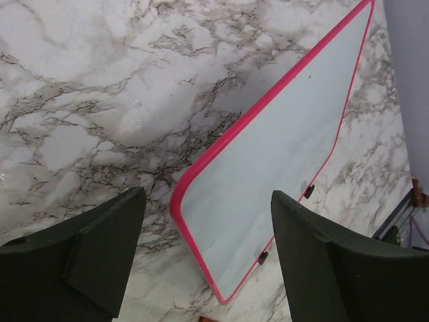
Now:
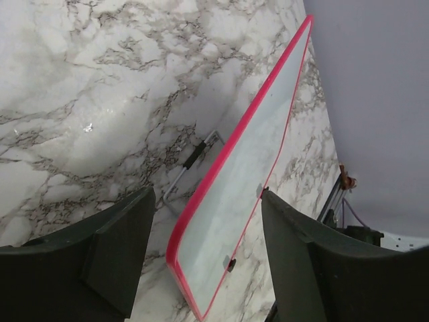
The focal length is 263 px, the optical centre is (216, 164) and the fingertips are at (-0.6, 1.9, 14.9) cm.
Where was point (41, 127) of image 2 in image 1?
[98, 99]
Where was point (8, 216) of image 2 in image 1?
[64, 169]
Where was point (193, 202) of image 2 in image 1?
[195, 167]
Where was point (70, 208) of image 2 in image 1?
[114, 173]
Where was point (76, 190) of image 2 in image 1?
[121, 157]
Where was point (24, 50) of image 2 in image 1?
[91, 33]
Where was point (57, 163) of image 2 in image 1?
[107, 131]
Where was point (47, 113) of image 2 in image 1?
[104, 88]
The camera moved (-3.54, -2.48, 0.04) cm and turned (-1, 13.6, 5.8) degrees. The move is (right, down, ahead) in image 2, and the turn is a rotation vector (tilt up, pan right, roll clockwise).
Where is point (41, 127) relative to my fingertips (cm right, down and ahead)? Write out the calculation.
In image 1: (98, 99)
Lens distortion: small
With the camera's turn undone = (98, 99) rotated by (1, -13.6, -5.8) degrees = (4, 101)
Parallax in x = 4 - 41 = -37 px
Pixels from centre = 4 - 216 = -212 px
Depth = (focal length · move right - pixels from centre · move ahead) / parallax = (263 · (-3.54) - (-212) · 0.04) / (-37) = (-931.02 - (-8.48)) / (-37) = -922.54 / (-37) = 24.9 cm
Right of the camera = (x - centre x) · depth / focal length = (41 - 216) · 24.9 / 263 = -16.6 cm
Down from the camera = (y - centre y) · depth / focal length = (127 - 164) · 24.9 / 263 = -3.5 cm
From the fingertips = (right, down, depth) - fingertips = (-16.6, -3.5, 24.9) - (-0.6, 1.9, 14.9) = (-16.0, -5.4, 10.0) cm
Would closing now pinch that exact spot? no
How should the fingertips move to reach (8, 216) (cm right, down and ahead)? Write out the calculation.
In image 1: (64, 169)
Lens distortion: small
With the camera's turn undone = (64, 169) rotated by (1, -13.6, -5.8) degrees = (-33, 187)
Parallax in x = -33 - 8 = -41 px
Pixels from centre = -33 - 216 = -249 px
Depth = (focal length · move right - pixels from centre · move ahead) / parallax = (263 · (-3.54) - (-249) · 0.04) / (-41) = (-931.02 - (-9.96)) / (-41) = -921.06 / (-41) = 22.5 cm
Right of the camera ≈ -18.0 cm
Down from the camera ≈ 4.5 cm
From the fingertips = (right, down, depth) - fingertips = (-18.0, 4.5, 22.5) - (-0.6, 1.9, 14.9) = (-17.4, 2.6, 7.6) cm
Would closing now pinch that exact spot? no
